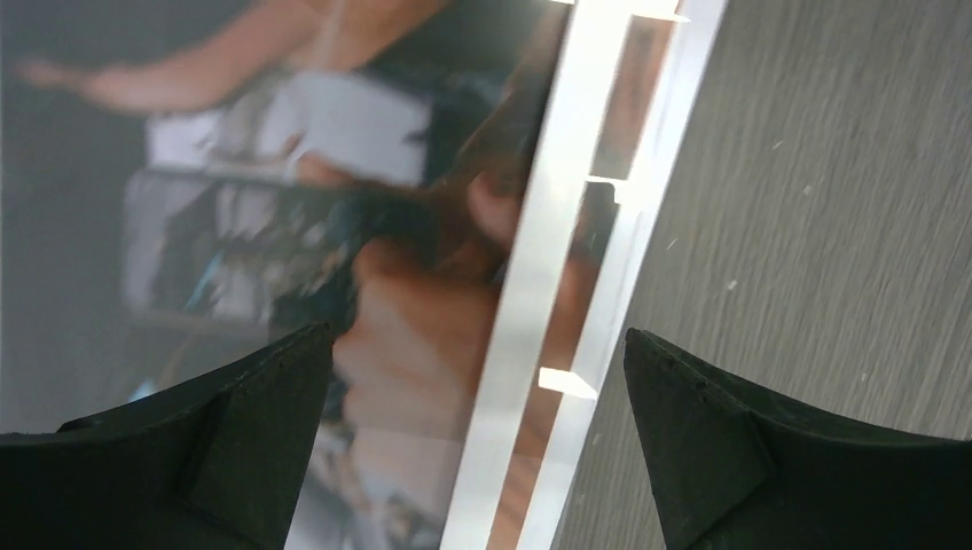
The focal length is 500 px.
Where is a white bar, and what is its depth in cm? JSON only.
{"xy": [592, 46], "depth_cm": 19.2}
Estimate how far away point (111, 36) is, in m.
0.199
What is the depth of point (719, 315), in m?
0.223
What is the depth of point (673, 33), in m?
0.193
